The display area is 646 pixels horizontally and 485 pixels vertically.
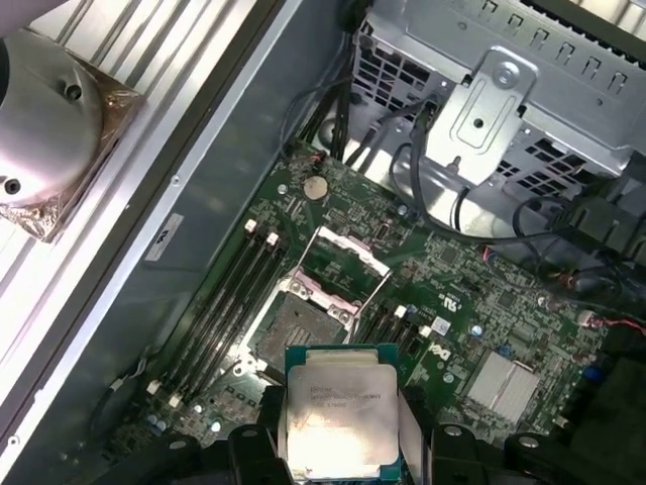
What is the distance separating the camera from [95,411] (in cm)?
27.0

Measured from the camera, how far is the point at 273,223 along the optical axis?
1.094 feet

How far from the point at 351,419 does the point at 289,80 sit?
0.213 metres

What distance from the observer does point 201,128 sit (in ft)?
0.613

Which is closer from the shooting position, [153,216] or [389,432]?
[389,432]

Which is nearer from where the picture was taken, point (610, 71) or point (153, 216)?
point (153, 216)

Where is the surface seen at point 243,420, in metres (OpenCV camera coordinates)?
(-0.062, 0.139, 0.320)

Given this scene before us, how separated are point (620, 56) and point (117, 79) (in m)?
0.401

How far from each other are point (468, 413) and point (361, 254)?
6.05 inches

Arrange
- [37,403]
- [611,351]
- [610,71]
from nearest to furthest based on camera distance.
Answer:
[37,403]
[610,71]
[611,351]

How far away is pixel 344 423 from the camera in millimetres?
152

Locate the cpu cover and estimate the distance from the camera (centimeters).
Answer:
(353, 247), 33.2 centimeters

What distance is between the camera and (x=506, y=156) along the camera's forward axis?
0.307 meters

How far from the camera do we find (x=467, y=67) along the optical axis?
0.845 feet

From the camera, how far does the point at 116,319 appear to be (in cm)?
22.8

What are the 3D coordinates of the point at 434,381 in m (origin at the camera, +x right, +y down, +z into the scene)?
(0.092, 0.108, 0.322)

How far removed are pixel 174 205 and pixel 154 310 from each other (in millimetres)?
120

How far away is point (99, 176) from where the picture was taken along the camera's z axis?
363 millimetres
